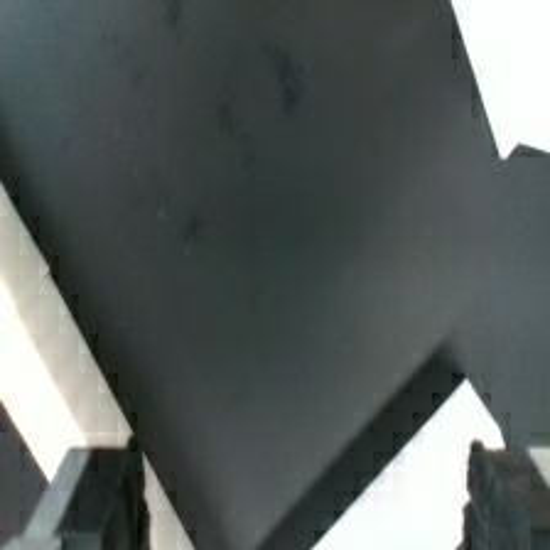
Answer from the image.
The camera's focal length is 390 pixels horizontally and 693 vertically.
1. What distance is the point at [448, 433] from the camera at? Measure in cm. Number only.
19.8
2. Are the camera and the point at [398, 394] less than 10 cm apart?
No
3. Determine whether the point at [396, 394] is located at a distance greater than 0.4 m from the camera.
No
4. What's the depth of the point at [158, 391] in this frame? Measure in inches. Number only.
7.9
